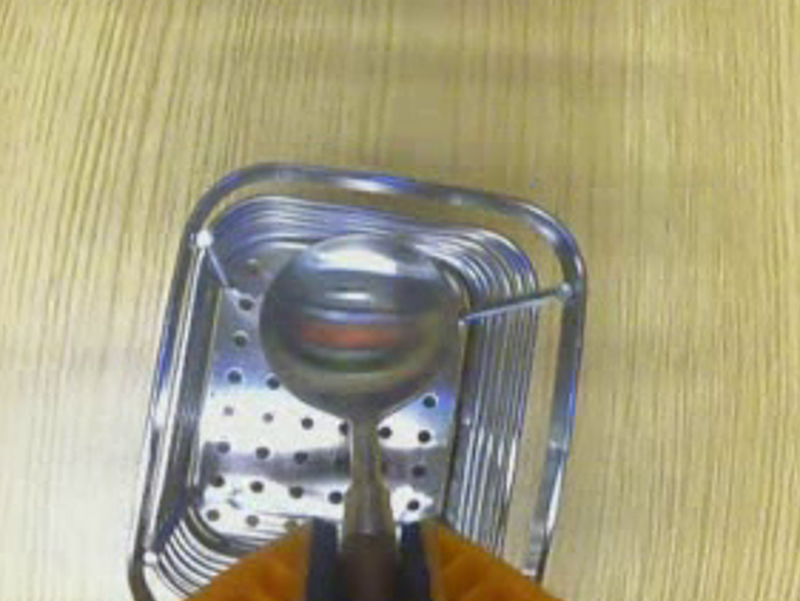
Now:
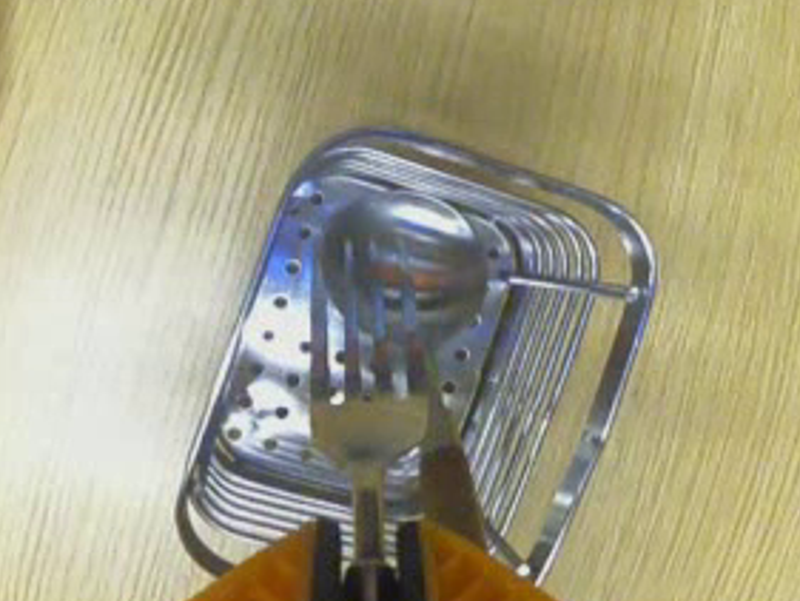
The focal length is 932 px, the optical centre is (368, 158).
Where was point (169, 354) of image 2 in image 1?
[134, 437]
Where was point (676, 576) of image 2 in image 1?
[712, 594]
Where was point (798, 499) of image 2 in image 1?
out of view
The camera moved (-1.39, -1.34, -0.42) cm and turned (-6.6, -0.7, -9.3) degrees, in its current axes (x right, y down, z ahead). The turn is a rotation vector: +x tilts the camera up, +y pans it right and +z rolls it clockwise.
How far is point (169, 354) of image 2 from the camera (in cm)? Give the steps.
Match in image 1: (134, 437)
Lens distortion: too large to triangulate
Estimated depth ≈ 24.3 cm
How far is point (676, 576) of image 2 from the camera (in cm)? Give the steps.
Match in image 1: (712, 594)
Lens distortion: too large to triangulate
Estimated depth ≈ 24.7 cm
